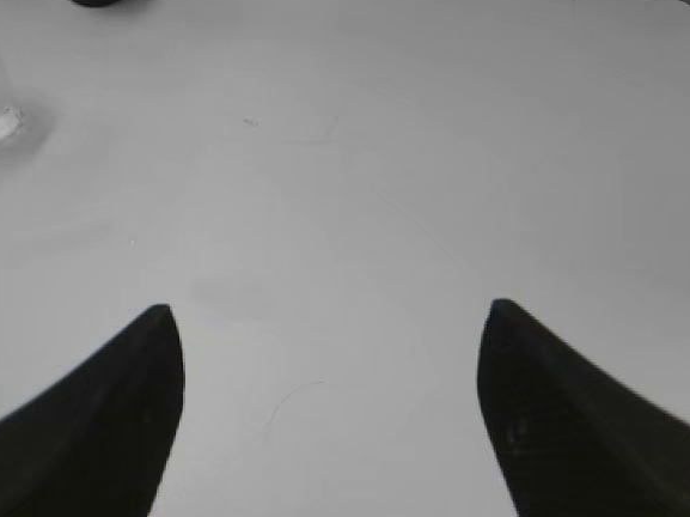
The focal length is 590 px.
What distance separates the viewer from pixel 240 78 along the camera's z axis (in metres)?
0.492

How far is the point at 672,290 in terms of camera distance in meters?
0.404

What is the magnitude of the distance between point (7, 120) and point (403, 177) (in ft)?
0.967

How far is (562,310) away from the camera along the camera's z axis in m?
0.388

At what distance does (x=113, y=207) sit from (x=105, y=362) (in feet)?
1.119

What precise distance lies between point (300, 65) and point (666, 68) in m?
0.337

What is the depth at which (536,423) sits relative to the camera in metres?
0.095

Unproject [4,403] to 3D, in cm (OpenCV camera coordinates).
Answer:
(-18.8, 8.0, 33.0)

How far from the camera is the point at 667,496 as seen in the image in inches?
2.40

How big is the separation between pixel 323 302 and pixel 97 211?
6.72 inches

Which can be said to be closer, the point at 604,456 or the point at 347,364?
the point at 604,456

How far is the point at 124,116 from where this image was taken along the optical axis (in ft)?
1.500

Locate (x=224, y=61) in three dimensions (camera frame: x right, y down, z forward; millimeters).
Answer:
(-105, -171, 502)

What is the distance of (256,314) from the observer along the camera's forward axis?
371 mm

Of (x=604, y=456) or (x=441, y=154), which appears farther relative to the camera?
(x=441, y=154)

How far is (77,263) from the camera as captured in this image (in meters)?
0.382

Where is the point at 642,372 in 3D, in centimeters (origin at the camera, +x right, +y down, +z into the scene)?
(18.2, 7.0, 36.8)

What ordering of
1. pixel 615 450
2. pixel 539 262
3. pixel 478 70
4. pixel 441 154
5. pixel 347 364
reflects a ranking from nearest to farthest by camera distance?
pixel 615 450 < pixel 347 364 < pixel 539 262 < pixel 441 154 < pixel 478 70

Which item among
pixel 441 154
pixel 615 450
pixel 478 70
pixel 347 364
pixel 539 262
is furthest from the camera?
pixel 478 70

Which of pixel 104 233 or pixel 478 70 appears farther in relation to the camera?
pixel 478 70

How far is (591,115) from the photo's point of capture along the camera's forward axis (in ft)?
1.630

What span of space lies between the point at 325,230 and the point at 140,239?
12.5 centimetres
